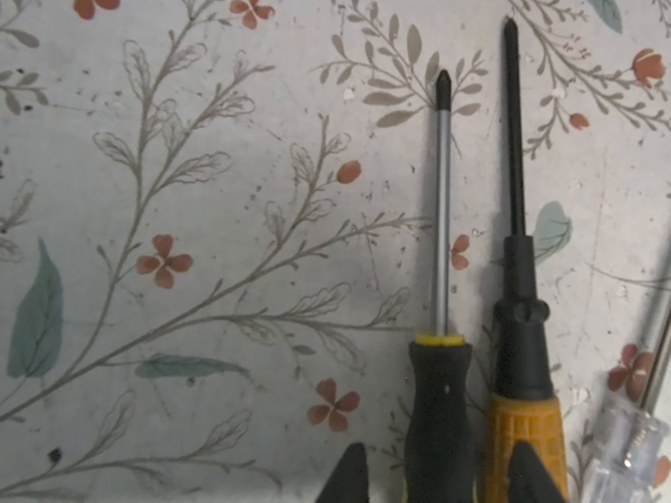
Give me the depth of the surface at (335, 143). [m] Around 0.133 m.
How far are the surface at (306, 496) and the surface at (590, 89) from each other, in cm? roughly 14.6 cm
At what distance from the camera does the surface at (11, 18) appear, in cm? About 14.7 cm from the camera.
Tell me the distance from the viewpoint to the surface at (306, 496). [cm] The camera is 13.2 cm from the surface at (306, 496).
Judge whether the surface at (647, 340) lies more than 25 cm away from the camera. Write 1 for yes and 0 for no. 0
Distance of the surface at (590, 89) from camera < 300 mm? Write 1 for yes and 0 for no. 1
